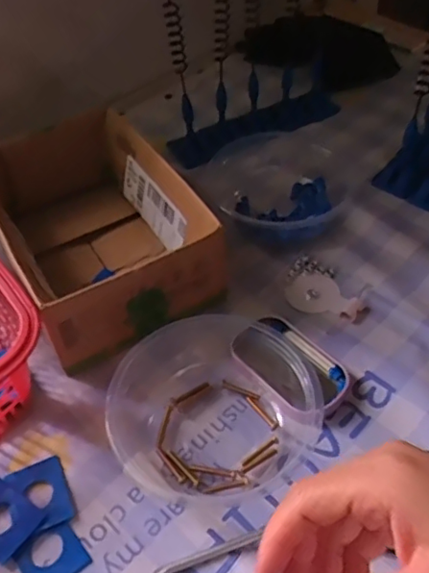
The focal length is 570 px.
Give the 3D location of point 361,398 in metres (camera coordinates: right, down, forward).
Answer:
(0.092, 0.070, 0.360)

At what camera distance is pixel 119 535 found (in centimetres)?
31.2

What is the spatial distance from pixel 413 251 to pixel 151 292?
0.21 meters

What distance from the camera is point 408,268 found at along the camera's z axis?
42.7 centimetres

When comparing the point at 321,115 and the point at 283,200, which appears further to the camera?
the point at 321,115

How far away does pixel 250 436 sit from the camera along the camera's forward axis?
0.34 m

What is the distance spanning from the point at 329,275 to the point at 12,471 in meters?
0.25

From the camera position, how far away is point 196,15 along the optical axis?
47.9 cm

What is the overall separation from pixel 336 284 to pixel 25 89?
335 mm

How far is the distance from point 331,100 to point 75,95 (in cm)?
25.0

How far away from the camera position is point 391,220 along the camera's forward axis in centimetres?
46.6

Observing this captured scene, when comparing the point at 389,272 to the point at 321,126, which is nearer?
the point at 389,272

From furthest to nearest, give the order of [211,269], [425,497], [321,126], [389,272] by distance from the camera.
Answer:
[321,126], [389,272], [211,269], [425,497]

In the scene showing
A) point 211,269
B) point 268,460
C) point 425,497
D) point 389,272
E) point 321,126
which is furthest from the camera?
point 321,126

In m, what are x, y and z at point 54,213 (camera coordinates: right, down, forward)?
(-0.134, -0.061, 0.478)

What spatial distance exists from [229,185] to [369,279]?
0.15 metres

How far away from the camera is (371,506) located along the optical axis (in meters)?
0.21

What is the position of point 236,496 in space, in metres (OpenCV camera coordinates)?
(0.012, 0.117, 0.321)

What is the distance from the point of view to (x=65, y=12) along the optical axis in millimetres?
513

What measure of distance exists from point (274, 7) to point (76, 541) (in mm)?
435

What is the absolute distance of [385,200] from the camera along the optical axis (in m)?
0.48

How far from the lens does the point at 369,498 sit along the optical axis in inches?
8.43
